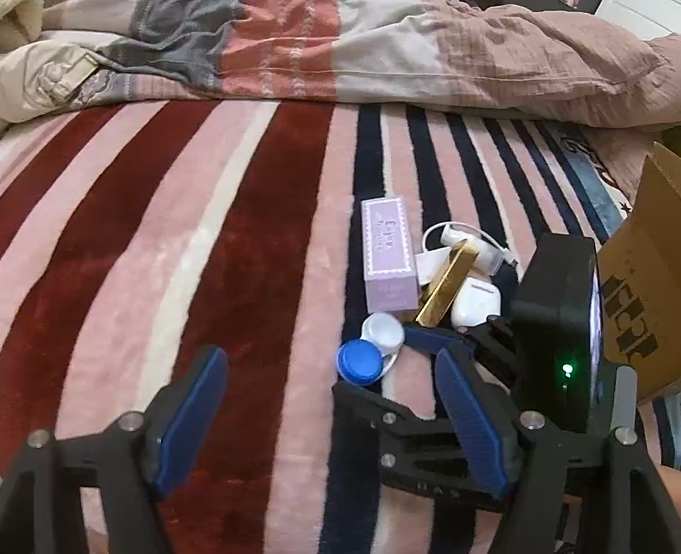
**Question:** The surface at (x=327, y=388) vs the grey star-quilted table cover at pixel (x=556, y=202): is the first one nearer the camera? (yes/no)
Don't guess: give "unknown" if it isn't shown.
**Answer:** unknown

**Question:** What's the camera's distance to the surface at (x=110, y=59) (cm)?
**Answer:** 35.5 centimeters

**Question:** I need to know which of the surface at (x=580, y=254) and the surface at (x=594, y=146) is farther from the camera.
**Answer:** The surface at (x=594, y=146)

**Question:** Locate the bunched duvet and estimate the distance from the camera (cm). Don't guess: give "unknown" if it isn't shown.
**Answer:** (x=333, y=33), 40.1 centimeters

